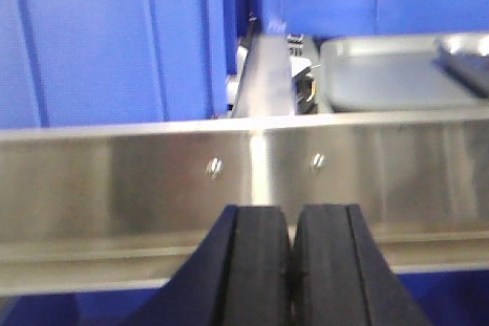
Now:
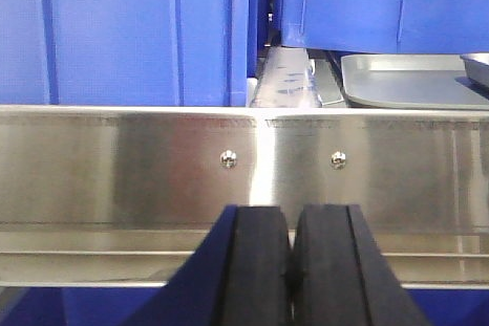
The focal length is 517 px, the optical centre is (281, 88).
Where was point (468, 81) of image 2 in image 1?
[442, 66]
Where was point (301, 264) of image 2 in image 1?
on the gripper
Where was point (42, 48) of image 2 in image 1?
[27, 71]
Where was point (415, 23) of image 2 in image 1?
[391, 6]
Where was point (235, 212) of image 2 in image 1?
on the gripper
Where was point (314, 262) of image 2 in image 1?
on the gripper
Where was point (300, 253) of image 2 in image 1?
on the gripper
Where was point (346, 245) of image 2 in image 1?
on the gripper
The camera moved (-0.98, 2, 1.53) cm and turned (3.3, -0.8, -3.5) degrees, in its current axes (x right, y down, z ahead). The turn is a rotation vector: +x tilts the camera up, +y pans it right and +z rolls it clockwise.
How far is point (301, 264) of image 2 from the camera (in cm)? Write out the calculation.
In image 1: it moves with the camera, so can't triangulate
Depth: about 9.0 cm
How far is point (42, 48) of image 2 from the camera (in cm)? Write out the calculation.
In image 1: (27, 71)
Lens distortion: small
Without the rotation = (27, 71) rotated by (-3.3, 0.8, 3.5) degrees = (37, 86)
Disparity in y = 86 - 48 = 38 px
Pixels from centre = 86 - 88 = -2 px
Depth = (focal length * move down - pixels from centre * move ahead) / disparity = (517 * 2 - (-2) * 1.53) / 38 = (1034 - (-3.06)) / 38 = 1037.06 / 38 = 27.3 cm
